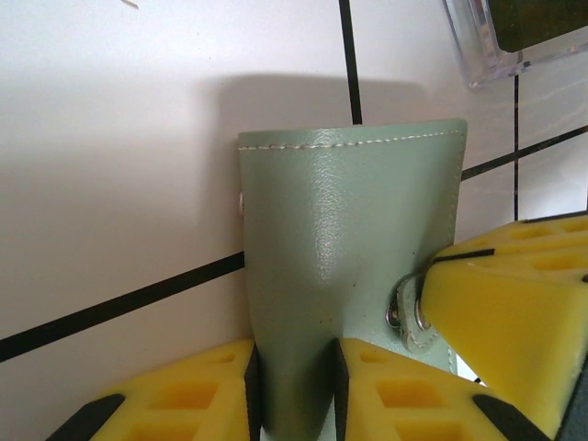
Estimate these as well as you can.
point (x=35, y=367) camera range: 6.6 cm
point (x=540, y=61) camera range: 12.7 cm
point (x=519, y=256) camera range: 8.7 cm
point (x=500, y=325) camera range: 7.9 cm
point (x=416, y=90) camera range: 11.8 cm
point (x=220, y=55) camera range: 7.8 cm
